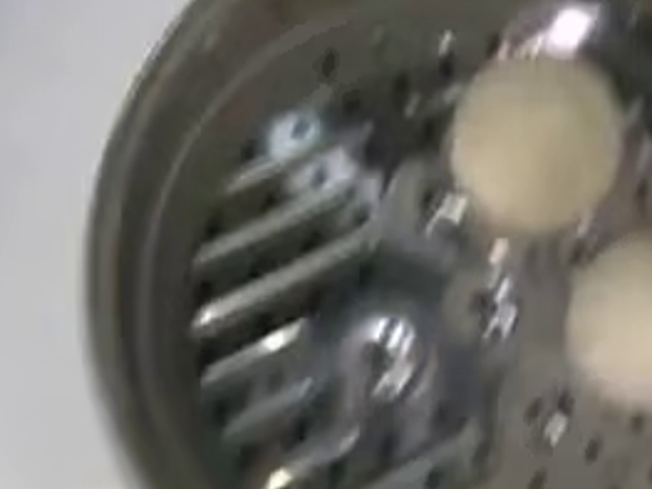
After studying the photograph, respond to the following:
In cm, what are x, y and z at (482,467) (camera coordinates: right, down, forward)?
(6.7, 9.5, 33.8)

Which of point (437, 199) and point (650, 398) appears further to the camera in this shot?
point (437, 199)

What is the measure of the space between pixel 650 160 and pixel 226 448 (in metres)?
0.232

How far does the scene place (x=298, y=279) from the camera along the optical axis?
350 millimetres

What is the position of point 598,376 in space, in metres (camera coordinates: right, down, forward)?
(0.115, 0.055, 0.331)

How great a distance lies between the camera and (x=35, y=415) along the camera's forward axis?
480 mm

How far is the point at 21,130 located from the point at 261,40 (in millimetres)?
222

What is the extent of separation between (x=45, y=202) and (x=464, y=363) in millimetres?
283

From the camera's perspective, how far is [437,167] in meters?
0.365

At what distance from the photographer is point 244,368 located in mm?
340

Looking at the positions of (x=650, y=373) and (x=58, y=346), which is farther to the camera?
(x=58, y=346)

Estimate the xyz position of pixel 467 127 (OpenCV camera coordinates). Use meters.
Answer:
(0.061, -0.049, 0.349)

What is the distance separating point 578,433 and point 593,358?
0.038 m

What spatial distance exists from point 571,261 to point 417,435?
10.4cm

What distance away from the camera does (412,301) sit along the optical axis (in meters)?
0.351

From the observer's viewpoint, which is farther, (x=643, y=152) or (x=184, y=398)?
(x=643, y=152)

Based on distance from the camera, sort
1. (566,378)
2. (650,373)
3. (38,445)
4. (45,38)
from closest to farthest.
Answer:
(650,373) → (566,378) → (38,445) → (45,38)

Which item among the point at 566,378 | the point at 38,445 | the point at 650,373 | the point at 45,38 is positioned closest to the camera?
the point at 650,373

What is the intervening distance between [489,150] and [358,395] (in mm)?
116

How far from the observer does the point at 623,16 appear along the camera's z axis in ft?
1.191

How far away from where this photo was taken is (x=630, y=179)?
373 millimetres

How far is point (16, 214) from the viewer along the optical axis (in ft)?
1.664

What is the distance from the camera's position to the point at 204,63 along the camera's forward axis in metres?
0.324
